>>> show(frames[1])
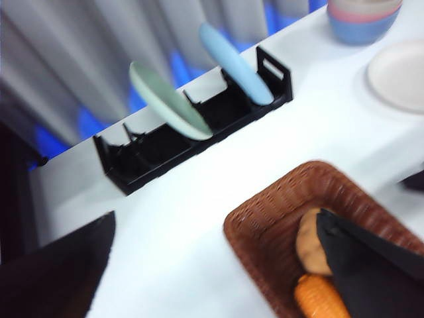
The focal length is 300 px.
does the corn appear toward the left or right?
Right.
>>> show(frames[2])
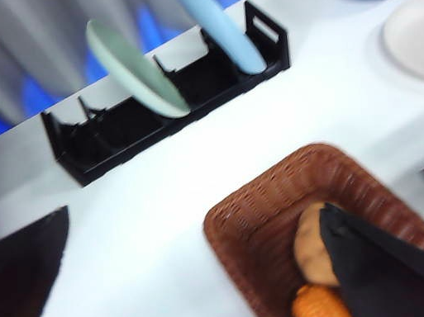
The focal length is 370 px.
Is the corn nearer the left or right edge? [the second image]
Right.
